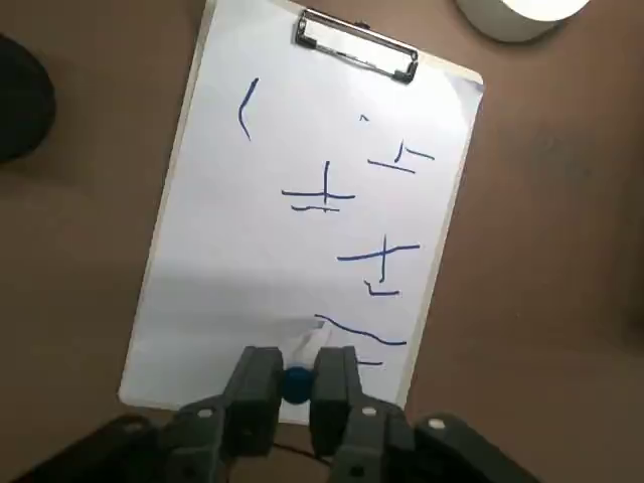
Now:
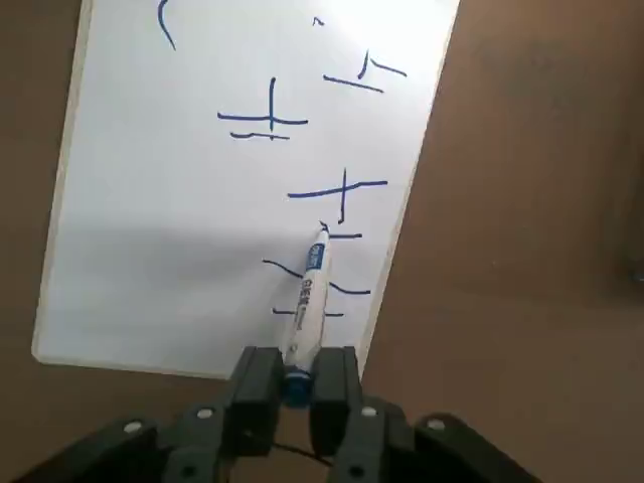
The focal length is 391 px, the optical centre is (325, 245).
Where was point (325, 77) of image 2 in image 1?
[369, 161]
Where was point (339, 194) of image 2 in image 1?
[380, 257]
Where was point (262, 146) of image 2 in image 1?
[317, 217]
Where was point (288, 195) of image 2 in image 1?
[337, 258]
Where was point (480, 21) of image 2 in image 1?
[495, 114]
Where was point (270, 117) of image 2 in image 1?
[324, 193]
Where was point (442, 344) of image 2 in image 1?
[470, 391]
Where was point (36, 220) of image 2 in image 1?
[130, 279]
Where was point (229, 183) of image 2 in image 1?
[289, 248]
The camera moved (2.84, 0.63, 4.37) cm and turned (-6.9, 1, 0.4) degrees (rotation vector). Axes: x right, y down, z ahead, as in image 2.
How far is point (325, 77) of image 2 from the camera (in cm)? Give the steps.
In image 1: (369, 161)
Lens distortion: small
Corrected for the turn = (369, 161) rotated by (6.9, -1, -0.4) degrees = (363, 110)
Disparity in x = 363 - 325 = 38 px
Pixels from centre = 363 - 325 = 38 px
Depth = (focal length * move right - pixels from centre * move ahead) / disparity = (391 * 2.84 - 38 * 4.37) / 38 = (1110.44 - 166.06) / 38 = 944.38 / 38 = 24.9 cm
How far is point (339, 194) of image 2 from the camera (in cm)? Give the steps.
In image 1: (380, 257)
Lens distortion: small
Corrected for the turn = (380, 257) rotated by (6.9, -1, -0.4) degrees = (373, 209)
Disparity in x = 373 - 339 = 34 px
Pixels from centre = 373 - 325 = 48 px
Depth = (focal length * move right - pixels from centre * move ahead) / disparity = (391 * 2.84 - 48 * 4.37) / 34 = (1110.44 - 209.76) / 34 = 900.68 / 34 = 26.5 cm
